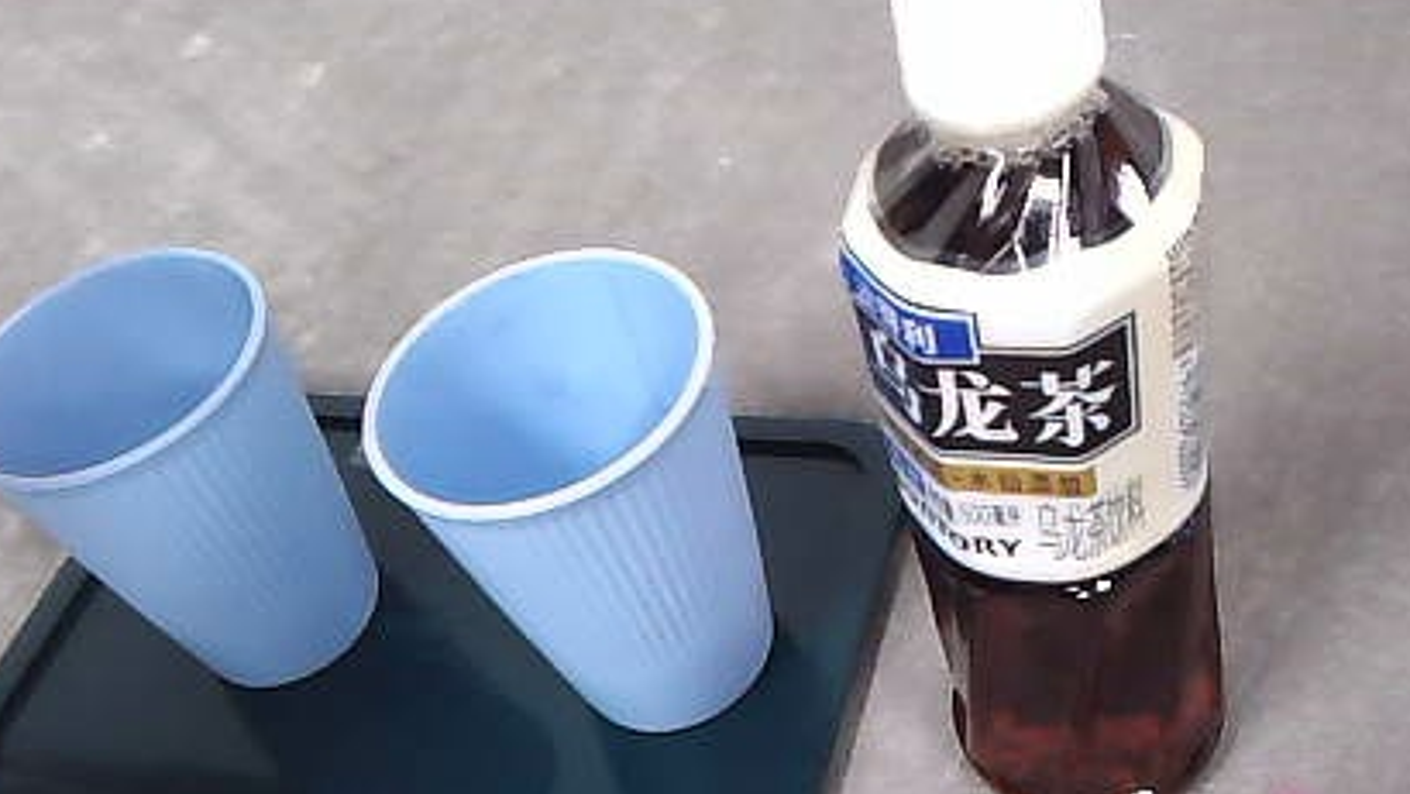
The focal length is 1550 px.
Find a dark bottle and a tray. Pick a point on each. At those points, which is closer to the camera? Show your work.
Dark bottle: pixel (1019, 221), depth ≈ 24.1 cm
Tray: pixel (438, 768), depth ≈ 41.8 cm
Compare the depths: 24.1 < 41.8
Answer: dark bottle
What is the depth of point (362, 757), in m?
0.426
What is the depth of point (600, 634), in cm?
36.4
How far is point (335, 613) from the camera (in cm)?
44.3
